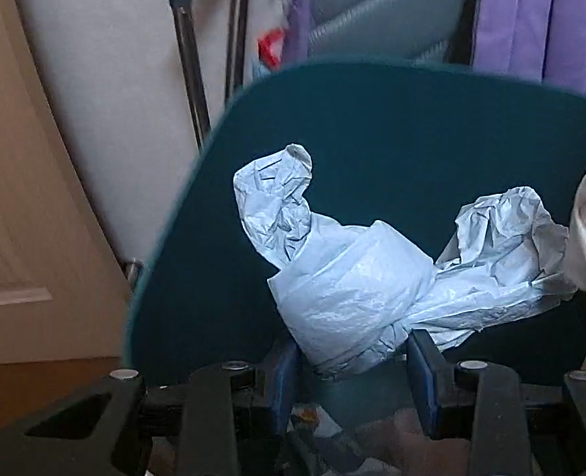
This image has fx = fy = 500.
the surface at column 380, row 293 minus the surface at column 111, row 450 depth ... 0.065 metres
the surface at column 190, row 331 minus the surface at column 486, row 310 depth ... 0.054 metres
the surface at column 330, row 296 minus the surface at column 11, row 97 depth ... -0.340 metres
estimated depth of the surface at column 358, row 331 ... 0.134 metres
